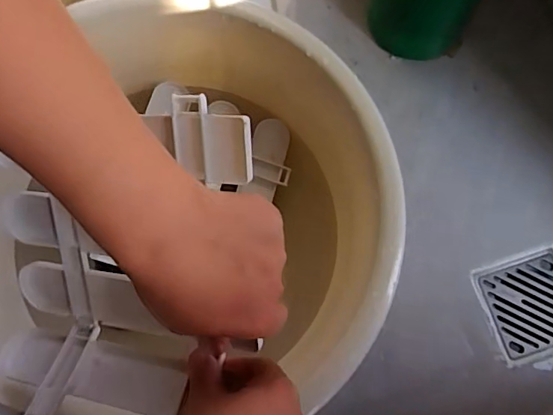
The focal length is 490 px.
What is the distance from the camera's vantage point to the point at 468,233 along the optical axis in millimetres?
553

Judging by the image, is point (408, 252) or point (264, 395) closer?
point (264, 395)

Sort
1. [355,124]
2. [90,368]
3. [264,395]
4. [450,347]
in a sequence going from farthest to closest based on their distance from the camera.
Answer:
[450,347] > [355,124] > [90,368] > [264,395]

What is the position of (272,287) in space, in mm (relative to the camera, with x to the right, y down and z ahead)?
(-2, 44, 267)

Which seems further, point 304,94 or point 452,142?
point 452,142

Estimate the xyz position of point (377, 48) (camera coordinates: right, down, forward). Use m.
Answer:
(0.125, -0.196, 0.602)

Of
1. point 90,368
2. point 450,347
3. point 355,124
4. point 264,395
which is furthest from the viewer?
point 450,347

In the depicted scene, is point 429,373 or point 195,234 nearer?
point 195,234

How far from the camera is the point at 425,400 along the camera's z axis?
48.4cm

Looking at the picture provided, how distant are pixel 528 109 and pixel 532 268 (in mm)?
189

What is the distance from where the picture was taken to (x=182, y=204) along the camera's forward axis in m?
0.235

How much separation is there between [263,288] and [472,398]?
0.334m

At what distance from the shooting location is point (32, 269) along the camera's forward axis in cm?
36.5

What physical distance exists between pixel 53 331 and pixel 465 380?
1.285 feet

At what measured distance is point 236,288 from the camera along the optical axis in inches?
9.93

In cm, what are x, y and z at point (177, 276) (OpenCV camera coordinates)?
(-4.8, 3.3, 23.4)

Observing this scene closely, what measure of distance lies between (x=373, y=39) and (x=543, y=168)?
0.837 ft

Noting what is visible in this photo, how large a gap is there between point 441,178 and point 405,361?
0.212 meters

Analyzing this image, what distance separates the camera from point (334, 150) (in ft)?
1.502

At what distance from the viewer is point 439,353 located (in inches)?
20.22

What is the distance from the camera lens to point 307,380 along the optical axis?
1.186 feet

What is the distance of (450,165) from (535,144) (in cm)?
10.4

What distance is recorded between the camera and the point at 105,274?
336 mm
